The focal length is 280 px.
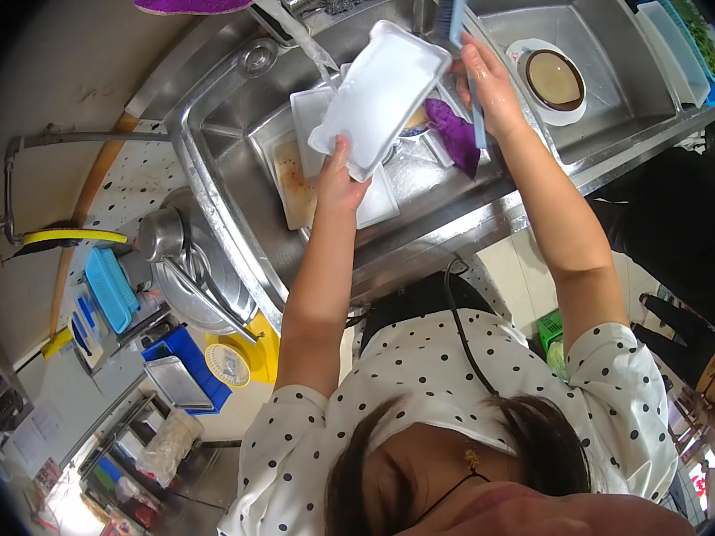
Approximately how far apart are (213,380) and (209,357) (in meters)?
0.347

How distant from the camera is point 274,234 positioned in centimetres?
60.1

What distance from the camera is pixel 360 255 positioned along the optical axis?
2.418 ft

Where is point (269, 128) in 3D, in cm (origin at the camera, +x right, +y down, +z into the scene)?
(-22.7, -35.3, 60.9)

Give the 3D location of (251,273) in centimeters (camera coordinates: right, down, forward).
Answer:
(-19.9, 0.9, 49.2)

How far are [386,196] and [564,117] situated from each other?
0.517 m

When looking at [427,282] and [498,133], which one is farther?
[427,282]

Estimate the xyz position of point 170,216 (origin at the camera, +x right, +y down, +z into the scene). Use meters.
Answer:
(-0.478, -0.132, 0.576)

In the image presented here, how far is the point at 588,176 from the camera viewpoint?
1.129ft

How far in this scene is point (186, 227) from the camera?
2.084 ft

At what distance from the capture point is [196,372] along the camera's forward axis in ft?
3.776

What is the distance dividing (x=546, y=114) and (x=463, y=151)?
254 mm

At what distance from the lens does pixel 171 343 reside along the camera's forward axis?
3.526ft

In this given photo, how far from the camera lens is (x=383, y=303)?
0.468 meters

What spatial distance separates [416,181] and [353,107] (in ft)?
0.982

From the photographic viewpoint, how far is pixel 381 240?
691 millimetres

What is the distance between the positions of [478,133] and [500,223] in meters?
0.174

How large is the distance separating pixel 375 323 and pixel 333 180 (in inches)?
9.60

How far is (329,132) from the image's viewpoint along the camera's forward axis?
0.368m
